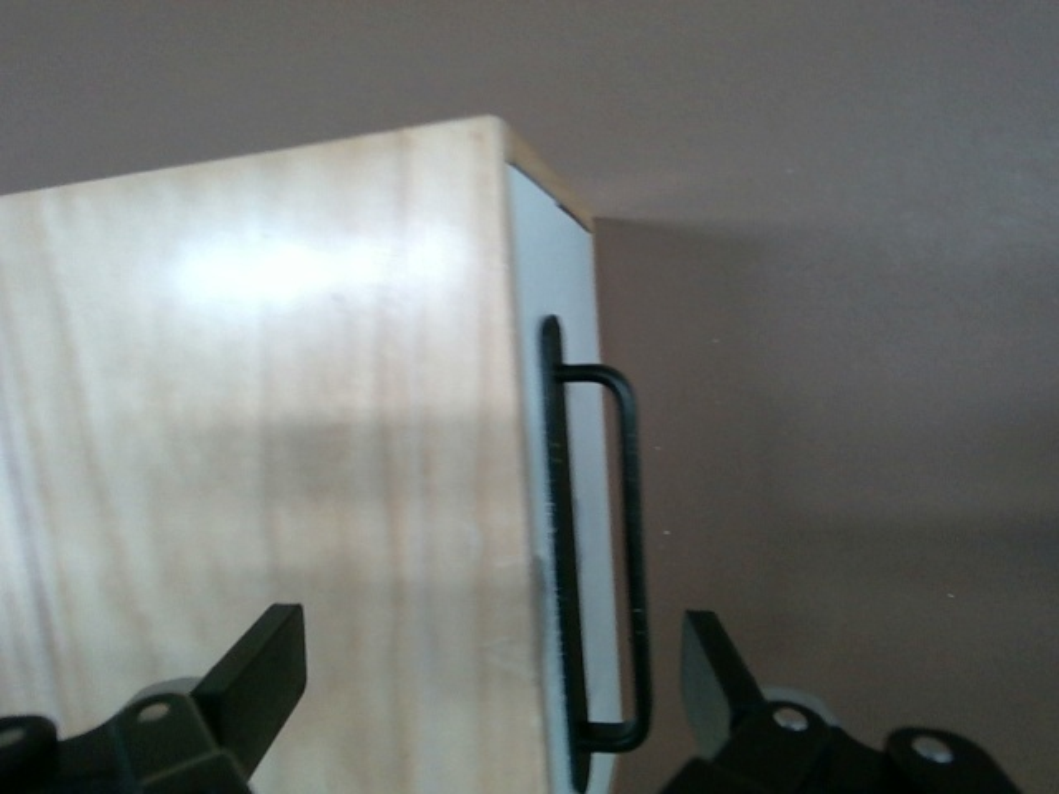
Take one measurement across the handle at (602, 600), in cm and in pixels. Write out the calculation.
Physical span ≈ 15.8 cm
Edges: (588, 364), (611, 753)
Apparent span = √((611 - 588)² + (753 - 364)²) = 390 px
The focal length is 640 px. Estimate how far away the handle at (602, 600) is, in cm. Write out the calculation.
Depth = focal length · physical span / apparent span = 640 · 15.8 / 390 = 25.9 cm
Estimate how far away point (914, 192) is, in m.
0.361
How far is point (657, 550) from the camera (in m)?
0.420
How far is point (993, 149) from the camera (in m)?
0.349
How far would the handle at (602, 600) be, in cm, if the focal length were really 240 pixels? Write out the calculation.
Depth = focal length · physical span / apparent span = 240 · 15.8 / 390 = 9.7 cm
